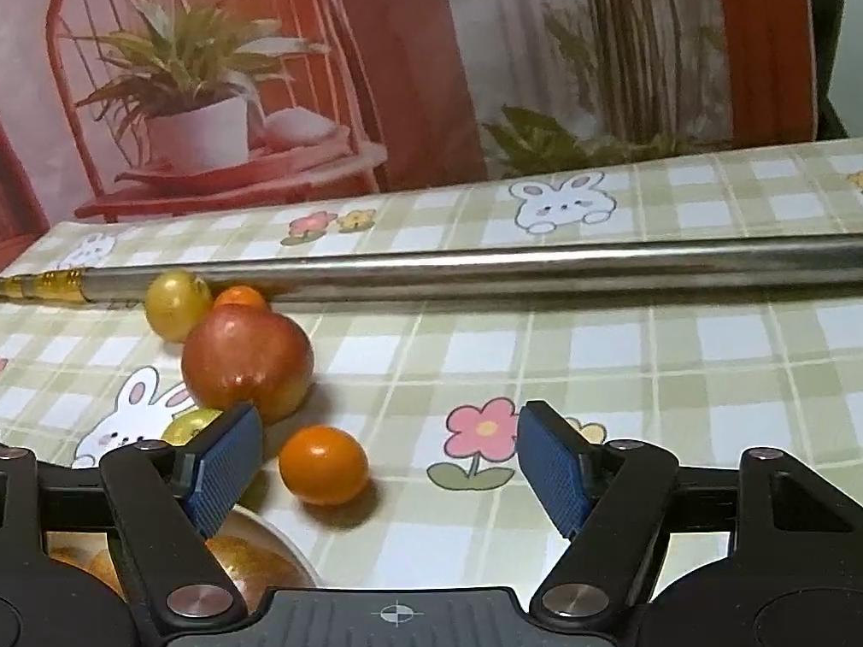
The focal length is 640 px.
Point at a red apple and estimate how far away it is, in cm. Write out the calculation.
Pixel: (245, 355)
Endpoints: (185, 344), (312, 380)
Size in pixels = √((312 - 185)² + (380 - 344)²) = 132 px
Actual size ≈ 6.8 cm
Distance = focal length · actual size / size in pixels = 640 · 6.8 / 132 = 33.0 cm
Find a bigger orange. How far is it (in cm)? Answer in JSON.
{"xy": [321, 463], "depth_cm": 25.5}
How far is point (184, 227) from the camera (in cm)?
59.4
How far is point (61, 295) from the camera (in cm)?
50.8
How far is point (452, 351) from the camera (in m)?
0.338
